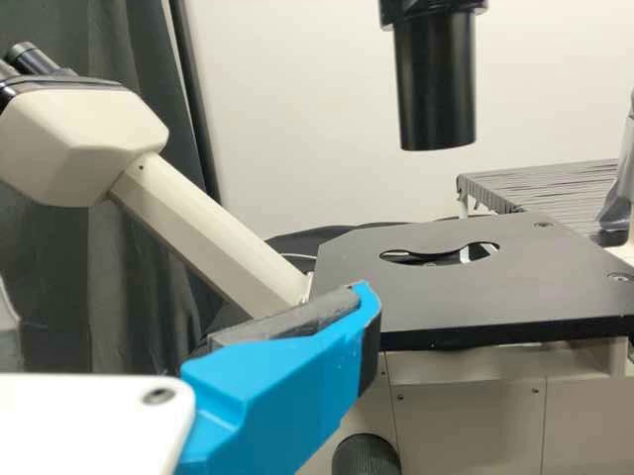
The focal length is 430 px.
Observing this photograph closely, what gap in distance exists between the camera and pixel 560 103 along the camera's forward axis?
44.23 inches

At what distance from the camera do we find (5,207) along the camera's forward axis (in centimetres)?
79.0

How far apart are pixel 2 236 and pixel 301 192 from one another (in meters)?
0.751

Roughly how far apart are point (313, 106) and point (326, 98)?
1.67 inches

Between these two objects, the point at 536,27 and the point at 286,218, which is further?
the point at 286,218

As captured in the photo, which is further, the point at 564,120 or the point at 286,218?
the point at 286,218

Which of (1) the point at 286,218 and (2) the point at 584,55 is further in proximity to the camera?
(1) the point at 286,218

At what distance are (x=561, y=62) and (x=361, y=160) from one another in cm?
55.3

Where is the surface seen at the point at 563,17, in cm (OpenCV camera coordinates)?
(59.7, -53.8, 106.0)

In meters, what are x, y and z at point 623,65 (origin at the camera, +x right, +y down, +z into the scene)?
(0.750, -0.424, 1.068)

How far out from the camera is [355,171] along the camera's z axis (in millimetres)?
1269

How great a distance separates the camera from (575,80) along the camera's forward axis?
1099mm

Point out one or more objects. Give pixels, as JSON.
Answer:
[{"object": "microscope stage", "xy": [475, 282]}]

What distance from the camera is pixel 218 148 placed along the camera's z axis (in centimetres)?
131.0

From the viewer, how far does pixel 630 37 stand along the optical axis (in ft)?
3.424

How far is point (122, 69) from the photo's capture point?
41.45 inches

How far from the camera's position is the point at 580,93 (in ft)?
3.630

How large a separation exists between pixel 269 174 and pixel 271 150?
72mm
